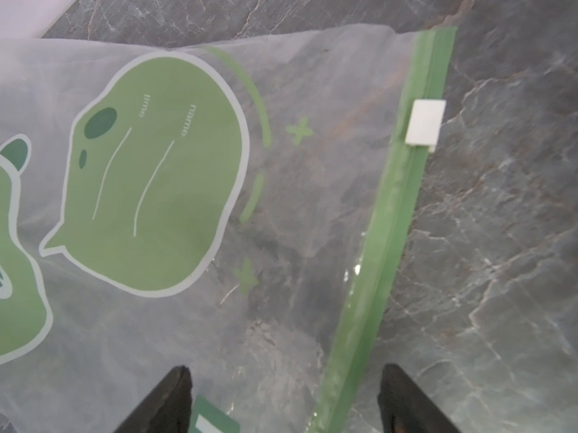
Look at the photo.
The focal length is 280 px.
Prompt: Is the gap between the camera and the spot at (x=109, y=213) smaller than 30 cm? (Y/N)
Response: Y

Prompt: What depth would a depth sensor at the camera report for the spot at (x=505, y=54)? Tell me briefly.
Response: Close to 11.7 cm.

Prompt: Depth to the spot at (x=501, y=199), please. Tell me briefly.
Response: Roughly 11.3 cm.

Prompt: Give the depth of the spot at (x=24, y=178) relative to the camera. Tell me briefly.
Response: Roughly 19.9 cm.

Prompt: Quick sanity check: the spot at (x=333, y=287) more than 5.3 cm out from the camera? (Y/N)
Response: Y

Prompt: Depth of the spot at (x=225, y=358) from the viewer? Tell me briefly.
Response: Somewhere near 14.8 cm.

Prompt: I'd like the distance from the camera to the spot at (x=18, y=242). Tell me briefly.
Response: 19.2 cm from the camera.

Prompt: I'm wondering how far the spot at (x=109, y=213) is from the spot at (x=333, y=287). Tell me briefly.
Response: 14.7 cm or so.

